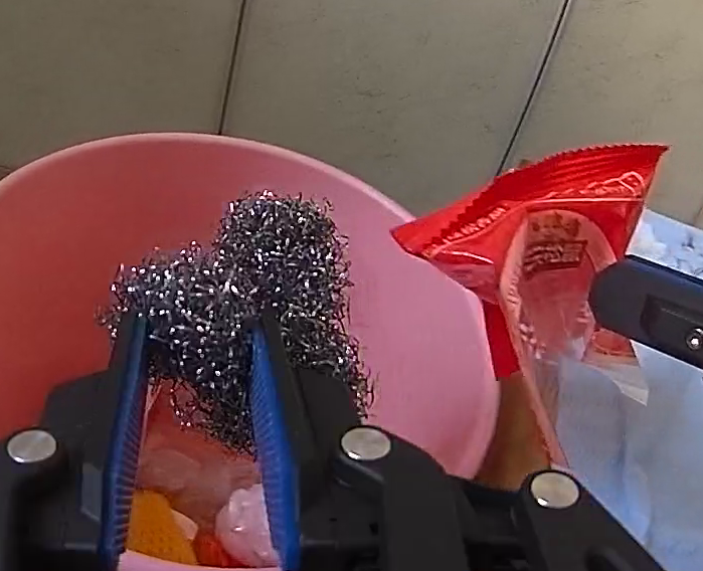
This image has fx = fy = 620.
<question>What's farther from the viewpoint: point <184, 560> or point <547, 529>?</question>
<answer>point <184, 560></answer>
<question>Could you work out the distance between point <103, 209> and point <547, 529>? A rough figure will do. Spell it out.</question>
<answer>twenty-seven centimetres</answer>
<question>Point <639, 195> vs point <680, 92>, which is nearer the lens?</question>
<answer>point <639, 195></answer>
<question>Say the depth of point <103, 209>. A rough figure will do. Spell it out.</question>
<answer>twenty-eight centimetres</answer>
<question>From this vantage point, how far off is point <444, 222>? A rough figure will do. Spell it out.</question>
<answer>sixteen centimetres</answer>
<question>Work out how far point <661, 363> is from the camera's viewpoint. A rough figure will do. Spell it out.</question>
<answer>twenty-nine centimetres</answer>
